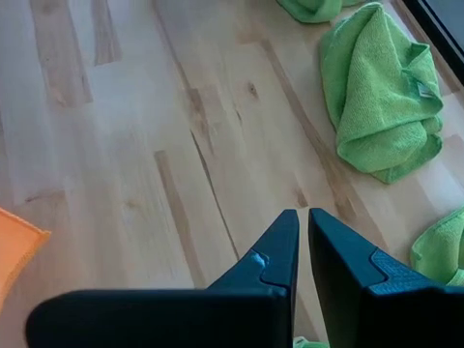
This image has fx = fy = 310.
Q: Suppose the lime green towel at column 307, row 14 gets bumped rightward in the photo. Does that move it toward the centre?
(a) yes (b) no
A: (b) no
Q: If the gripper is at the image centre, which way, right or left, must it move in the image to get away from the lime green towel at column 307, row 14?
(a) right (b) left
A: (b) left
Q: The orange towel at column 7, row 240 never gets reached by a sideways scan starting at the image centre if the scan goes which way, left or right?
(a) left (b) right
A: (b) right
